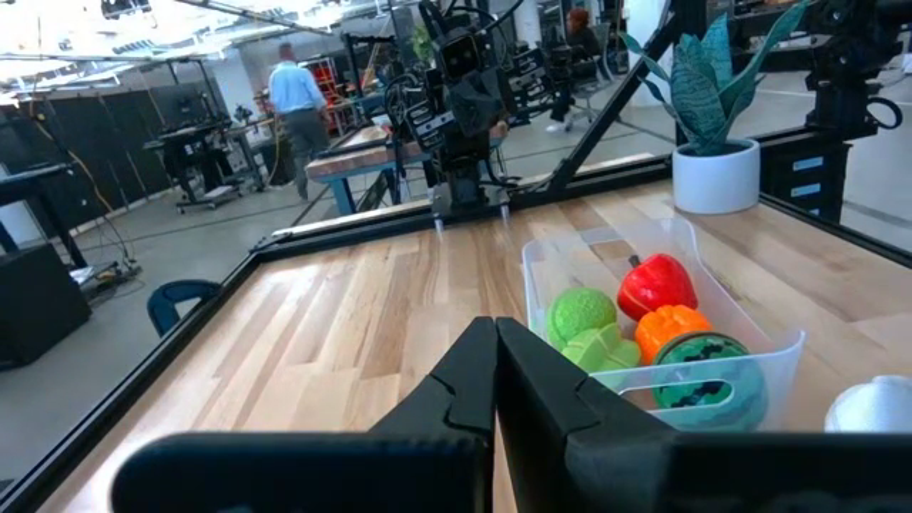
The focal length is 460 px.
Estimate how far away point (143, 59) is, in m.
4.072
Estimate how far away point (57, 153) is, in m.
3.576
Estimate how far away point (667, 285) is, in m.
0.366
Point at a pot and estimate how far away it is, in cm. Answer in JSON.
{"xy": [714, 180], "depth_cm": 55.5}
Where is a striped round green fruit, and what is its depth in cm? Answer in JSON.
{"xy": [580, 311], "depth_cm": 35.0}
